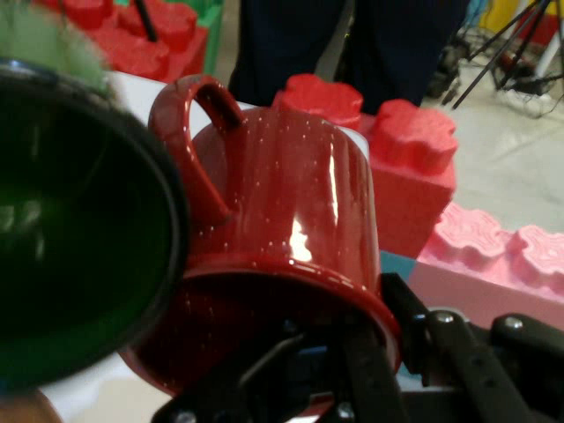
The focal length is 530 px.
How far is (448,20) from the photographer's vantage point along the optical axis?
88.4 cm

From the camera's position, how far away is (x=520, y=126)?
2.331 meters

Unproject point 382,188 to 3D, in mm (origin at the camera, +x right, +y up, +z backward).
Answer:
(144, 33, -769)

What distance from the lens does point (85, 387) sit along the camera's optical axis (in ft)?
1.136

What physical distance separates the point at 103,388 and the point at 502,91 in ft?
8.492

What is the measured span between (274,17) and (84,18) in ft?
1.131

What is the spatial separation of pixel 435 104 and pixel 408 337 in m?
2.317

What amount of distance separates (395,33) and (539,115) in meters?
1.835

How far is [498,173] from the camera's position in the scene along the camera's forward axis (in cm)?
199.9

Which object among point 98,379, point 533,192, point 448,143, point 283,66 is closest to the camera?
point 98,379

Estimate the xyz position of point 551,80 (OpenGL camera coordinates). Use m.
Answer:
(1.277, 0.620, -2.558)

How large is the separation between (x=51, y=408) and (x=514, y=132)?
7.509ft

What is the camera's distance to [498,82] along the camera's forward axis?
259.2 centimetres

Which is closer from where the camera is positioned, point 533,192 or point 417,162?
point 417,162

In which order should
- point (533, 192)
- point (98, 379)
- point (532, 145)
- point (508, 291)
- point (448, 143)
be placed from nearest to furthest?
point (98, 379) < point (448, 143) < point (508, 291) < point (533, 192) < point (532, 145)

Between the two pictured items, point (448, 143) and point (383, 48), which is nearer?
point (448, 143)

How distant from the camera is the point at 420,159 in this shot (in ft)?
2.472

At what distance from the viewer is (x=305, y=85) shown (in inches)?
34.65

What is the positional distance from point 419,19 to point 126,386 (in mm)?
757

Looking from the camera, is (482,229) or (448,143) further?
(482,229)

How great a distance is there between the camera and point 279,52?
3.139 ft

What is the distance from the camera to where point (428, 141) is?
0.746 m

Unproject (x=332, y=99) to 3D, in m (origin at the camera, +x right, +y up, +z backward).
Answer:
(0.081, 0.182, -0.866)
